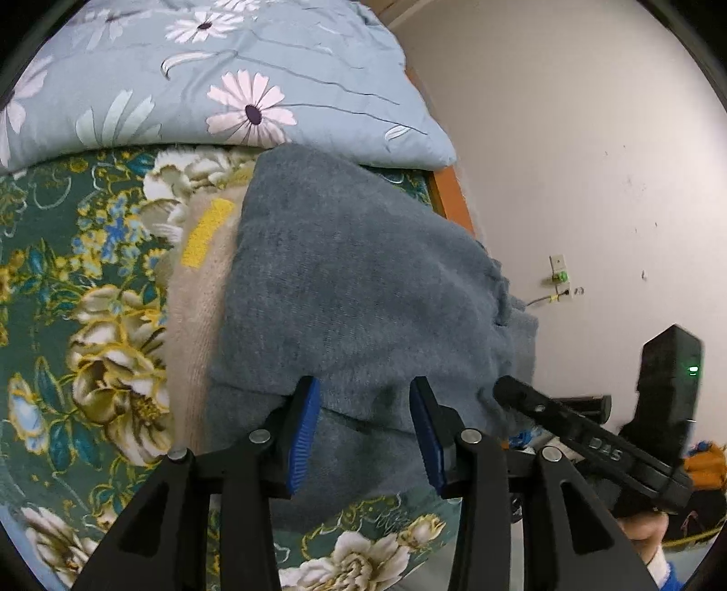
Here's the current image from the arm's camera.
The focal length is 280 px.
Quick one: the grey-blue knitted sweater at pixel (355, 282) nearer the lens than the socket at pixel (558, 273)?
Yep.
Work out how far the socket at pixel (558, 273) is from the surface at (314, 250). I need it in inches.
Just about 59.1 in.
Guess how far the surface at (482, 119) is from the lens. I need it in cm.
Somewhere near 135.0 cm.
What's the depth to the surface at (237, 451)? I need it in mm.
Roughly 70 mm from the viewpoint.
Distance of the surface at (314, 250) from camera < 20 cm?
Yep.
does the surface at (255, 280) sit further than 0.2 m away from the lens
Nope.
